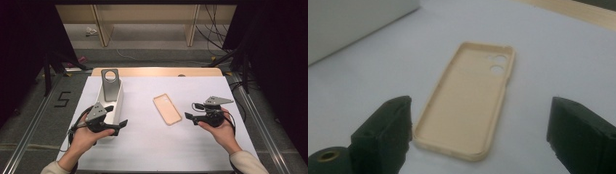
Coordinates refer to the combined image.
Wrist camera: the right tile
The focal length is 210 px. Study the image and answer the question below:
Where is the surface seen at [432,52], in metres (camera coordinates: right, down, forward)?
(-0.044, -0.052, 0.319)

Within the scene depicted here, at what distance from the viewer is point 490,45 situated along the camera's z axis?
30.4cm

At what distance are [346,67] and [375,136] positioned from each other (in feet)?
0.95

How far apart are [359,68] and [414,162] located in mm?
179

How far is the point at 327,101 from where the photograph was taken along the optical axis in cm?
27.2

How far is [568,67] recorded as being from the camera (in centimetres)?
27.0

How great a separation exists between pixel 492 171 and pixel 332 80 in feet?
0.82

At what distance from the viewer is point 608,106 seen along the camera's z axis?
22.4cm

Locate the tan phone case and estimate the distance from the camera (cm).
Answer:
(468,100), 24.9 cm

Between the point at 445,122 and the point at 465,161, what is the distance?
0.05 meters

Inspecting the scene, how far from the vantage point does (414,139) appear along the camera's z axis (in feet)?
0.72

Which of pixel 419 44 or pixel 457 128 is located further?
pixel 419 44

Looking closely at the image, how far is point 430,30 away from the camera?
35.9 centimetres

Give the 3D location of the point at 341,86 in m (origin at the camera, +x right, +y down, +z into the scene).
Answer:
(-0.164, -0.001, 0.288)

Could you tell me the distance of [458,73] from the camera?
0.923 feet

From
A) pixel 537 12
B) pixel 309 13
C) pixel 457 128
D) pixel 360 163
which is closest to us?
pixel 360 163

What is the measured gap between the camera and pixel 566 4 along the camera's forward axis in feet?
1.35

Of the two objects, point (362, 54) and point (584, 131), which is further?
point (362, 54)
